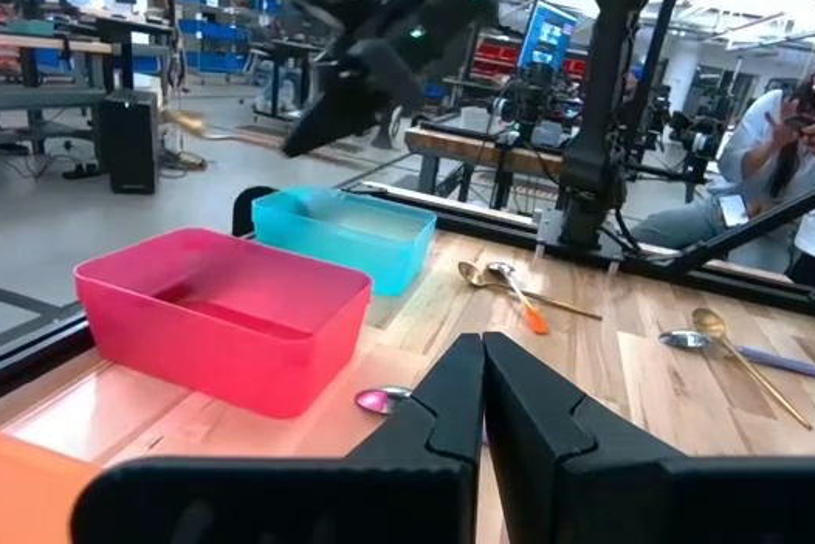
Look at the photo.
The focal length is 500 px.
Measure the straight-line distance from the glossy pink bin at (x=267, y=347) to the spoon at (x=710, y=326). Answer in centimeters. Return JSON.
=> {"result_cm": 49.1}
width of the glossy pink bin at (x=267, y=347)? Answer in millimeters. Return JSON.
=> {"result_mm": 194}
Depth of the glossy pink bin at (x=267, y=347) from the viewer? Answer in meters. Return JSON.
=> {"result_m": 0.314}
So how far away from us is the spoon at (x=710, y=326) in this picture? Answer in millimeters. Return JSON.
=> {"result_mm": 572}
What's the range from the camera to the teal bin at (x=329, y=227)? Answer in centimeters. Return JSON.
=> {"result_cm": 52.6}
